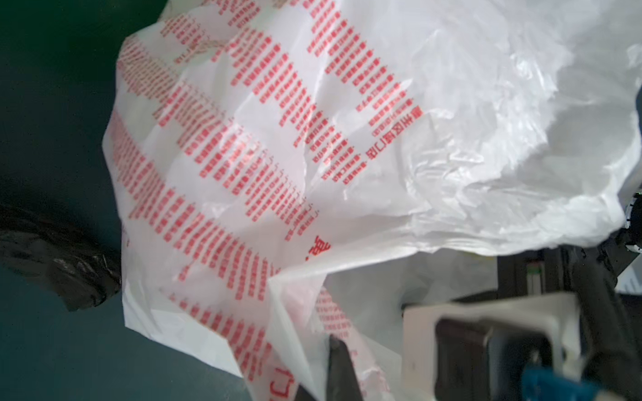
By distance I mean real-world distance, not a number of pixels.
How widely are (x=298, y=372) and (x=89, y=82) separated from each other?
24.1 cm

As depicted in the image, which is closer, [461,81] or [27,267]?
[461,81]

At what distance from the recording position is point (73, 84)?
21.4cm

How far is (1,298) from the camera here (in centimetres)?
21.1

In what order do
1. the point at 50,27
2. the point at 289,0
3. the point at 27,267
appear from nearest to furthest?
the point at 289,0 < the point at 27,267 < the point at 50,27

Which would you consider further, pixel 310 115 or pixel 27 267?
pixel 27 267

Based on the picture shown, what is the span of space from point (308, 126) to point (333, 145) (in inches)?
0.44

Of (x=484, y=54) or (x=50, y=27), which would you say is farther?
(x=50, y=27)

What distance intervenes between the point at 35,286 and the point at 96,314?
0.136 feet

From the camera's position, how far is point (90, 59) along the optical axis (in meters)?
0.216

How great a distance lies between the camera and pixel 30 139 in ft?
0.689

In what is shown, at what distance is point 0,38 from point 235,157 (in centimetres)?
22.5

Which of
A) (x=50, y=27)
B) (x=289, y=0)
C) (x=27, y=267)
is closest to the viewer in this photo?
(x=289, y=0)

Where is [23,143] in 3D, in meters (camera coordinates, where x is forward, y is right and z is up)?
(0.209, -0.200, 0.036)

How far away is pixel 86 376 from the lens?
22.6 centimetres

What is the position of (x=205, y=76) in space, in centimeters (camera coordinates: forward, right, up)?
(9.8, -3.7, 3.7)

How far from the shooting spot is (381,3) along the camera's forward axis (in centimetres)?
9.5

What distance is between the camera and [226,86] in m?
0.097

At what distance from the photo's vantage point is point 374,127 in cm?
10.9

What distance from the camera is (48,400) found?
22.1 cm

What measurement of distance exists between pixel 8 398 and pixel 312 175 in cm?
26.4

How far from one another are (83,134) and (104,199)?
45mm

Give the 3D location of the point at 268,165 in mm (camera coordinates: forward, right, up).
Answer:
(109, -19, 12)
